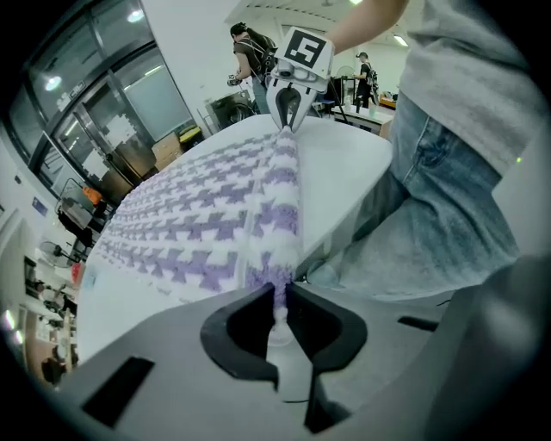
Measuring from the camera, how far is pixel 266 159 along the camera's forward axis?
21.3cm

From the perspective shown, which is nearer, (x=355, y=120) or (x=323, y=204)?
(x=323, y=204)

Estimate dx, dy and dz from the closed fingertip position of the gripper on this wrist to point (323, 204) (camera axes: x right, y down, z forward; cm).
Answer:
(4.8, -7.0, 4.2)

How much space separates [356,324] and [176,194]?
32.3cm

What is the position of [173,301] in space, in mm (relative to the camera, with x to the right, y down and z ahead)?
(-129, 103, 121)

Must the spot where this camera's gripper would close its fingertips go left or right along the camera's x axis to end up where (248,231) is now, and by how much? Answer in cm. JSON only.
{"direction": "left", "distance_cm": 4.0}

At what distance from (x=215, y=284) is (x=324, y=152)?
25.8cm

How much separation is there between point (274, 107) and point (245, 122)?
1.091 feet

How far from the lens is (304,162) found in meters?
0.21

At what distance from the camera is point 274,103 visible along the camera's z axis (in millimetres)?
206

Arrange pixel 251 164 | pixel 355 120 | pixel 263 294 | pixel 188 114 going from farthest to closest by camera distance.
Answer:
pixel 188 114 → pixel 355 120 → pixel 251 164 → pixel 263 294

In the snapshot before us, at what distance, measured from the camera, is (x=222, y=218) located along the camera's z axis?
15.9 cm

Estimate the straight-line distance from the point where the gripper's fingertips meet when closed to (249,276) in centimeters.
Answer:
3.5

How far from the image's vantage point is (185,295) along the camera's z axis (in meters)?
0.12

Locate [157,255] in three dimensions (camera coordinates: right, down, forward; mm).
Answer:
(-178, 55, 150)

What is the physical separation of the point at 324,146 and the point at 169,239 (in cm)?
30.9

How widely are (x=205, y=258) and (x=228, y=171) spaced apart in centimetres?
15.5

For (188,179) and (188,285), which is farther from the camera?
(188,179)

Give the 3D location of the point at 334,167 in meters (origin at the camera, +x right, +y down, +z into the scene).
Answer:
(0.089, -0.079, 0.186)

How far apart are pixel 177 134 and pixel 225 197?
3278mm

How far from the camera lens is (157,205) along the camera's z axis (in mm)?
232

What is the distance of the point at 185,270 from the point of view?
134 mm

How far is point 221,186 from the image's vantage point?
0.655 feet

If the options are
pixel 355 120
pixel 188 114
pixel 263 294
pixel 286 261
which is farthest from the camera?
pixel 188 114

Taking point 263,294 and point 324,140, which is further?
point 324,140

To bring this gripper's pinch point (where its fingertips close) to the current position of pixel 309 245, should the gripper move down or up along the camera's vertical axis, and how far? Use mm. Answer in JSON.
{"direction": "up", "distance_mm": 26}

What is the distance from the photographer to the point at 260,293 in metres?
0.08
